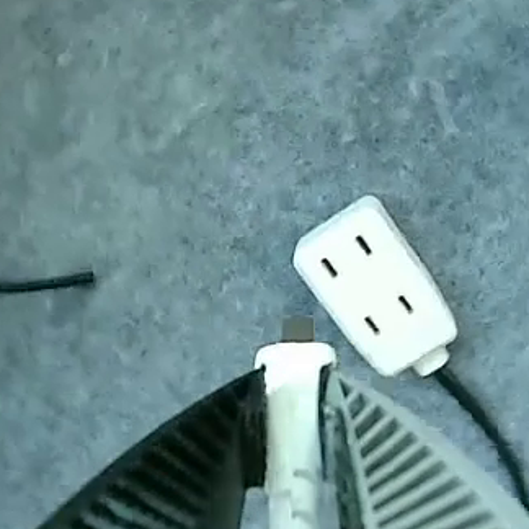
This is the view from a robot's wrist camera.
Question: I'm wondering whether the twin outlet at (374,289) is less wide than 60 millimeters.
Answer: yes

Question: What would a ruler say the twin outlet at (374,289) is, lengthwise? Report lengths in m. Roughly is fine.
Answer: About 0.06 meters, I think.

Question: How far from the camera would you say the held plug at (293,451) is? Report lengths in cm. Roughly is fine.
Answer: 13 centimeters, roughly.

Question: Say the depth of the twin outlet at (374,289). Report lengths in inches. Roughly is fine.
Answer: I'd say 9 inches.

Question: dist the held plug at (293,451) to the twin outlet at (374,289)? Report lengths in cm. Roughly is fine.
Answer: They're about 9 centimeters apart.

